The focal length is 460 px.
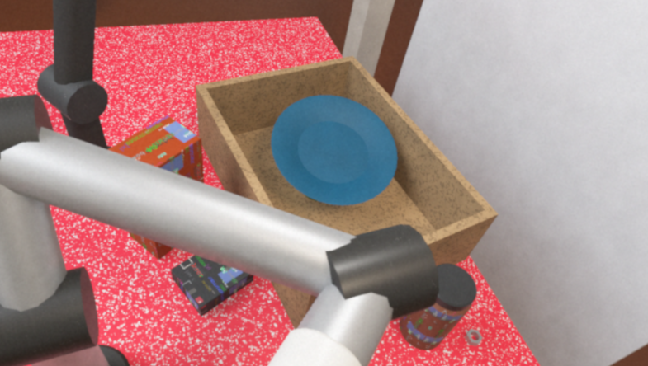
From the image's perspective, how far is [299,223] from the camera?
1.084ft

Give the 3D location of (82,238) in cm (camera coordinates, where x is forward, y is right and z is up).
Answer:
(65.0, -34.5, -8.0)

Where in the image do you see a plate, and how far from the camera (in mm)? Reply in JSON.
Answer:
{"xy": [333, 150], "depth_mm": 740}

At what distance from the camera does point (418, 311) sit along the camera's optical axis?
0.34 m

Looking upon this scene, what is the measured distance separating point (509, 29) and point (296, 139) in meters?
0.58

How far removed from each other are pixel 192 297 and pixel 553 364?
86.4 cm

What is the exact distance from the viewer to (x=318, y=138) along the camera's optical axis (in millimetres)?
745

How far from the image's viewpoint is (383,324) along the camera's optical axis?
1.015ft

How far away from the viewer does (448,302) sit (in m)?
0.52

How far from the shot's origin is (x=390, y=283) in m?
0.32

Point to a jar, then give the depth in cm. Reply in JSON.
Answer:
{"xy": [444, 312], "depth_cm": 53.5}

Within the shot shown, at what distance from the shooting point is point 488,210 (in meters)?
0.64

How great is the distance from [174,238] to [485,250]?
3.370ft

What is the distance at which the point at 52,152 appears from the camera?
1.031 ft

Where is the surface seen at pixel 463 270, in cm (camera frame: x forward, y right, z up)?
(55.6, 16.9, -10.7)

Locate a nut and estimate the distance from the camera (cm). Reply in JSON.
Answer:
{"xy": [475, 335], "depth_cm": 64.1}

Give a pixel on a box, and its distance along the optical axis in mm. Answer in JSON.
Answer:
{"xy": [208, 282], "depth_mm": 608}

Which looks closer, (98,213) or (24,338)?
(98,213)

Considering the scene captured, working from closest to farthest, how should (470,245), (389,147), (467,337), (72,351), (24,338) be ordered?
(24,338)
(72,351)
(467,337)
(470,245)
(389,147)

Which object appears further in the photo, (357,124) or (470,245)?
(357,124)

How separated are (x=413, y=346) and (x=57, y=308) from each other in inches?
17.15
